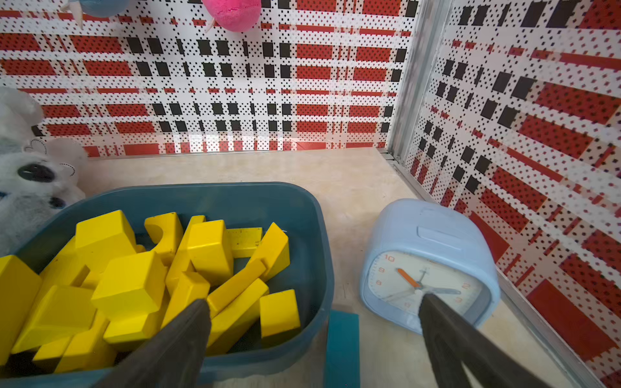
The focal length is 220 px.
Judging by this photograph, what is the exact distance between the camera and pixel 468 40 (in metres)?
0.345

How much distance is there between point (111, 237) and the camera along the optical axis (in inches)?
6.75

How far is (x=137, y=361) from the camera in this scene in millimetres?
64

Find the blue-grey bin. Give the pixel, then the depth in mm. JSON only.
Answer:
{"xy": [269, 201], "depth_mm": 254}

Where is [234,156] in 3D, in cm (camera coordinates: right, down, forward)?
(-15.7, -6.6, 43.6)

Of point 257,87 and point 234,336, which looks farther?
point 257,87

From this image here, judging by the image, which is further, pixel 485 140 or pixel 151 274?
pixel 485 140

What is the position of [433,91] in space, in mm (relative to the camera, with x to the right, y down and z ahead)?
(239, -183, 430)

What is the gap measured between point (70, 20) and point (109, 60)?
0.058 meters

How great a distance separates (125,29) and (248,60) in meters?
0.195

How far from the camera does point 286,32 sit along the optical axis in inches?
15.55

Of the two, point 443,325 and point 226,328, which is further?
point 226,328

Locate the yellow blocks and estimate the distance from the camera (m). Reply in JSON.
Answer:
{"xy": [135, 285], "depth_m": 0.146}

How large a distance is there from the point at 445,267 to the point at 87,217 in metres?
0.334

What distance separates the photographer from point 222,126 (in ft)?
1.555

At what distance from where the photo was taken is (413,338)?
0.633 feet

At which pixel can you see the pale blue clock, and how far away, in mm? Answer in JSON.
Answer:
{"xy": [433, 262], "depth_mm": 159}

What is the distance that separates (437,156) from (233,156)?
1.332 feet

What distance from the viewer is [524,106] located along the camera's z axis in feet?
0.903

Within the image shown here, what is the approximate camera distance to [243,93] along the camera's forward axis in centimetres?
44.5
